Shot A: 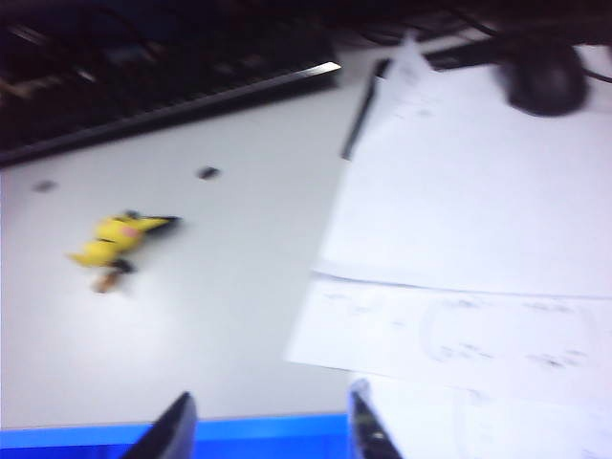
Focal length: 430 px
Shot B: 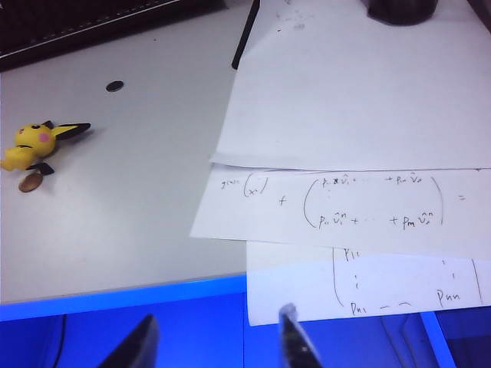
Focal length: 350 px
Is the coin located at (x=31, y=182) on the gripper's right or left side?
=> Left, that's it.
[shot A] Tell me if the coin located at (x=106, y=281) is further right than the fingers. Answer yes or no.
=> No
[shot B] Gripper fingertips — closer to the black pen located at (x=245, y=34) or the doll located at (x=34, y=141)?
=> the doll
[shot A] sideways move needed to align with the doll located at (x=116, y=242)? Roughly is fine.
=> About 14 cm left.
